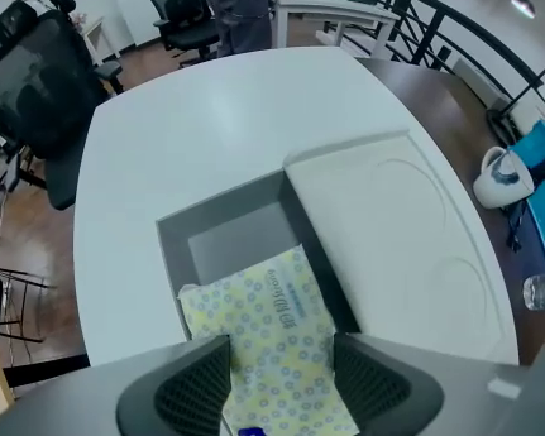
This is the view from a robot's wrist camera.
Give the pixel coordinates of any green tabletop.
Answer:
not visible
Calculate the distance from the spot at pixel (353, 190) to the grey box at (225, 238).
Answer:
0.134 m
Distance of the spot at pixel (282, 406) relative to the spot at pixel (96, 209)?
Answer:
0.314 m
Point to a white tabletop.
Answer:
(206, 104)
